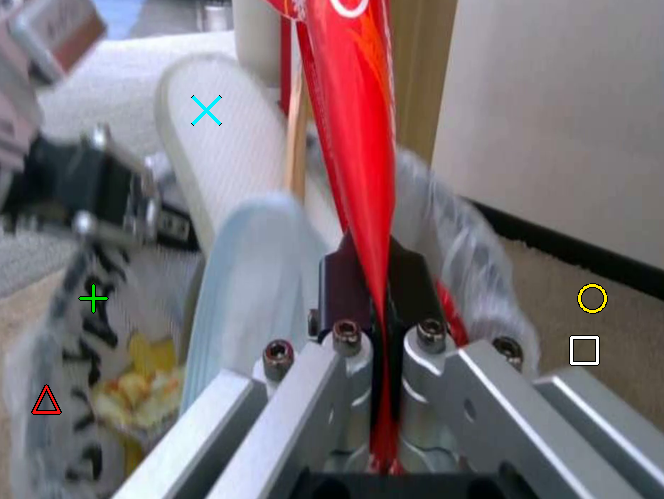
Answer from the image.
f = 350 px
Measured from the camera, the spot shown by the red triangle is 14.4 centimeters away.
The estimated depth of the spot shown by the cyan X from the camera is 23.2 centimeters.
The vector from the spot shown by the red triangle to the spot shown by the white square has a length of 79.5 centimeters.
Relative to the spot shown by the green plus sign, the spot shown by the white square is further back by 46.7 centimeters.
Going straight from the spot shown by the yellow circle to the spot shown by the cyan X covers 86.7 centimeters.
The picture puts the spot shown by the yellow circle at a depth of 76.1 centimeters.
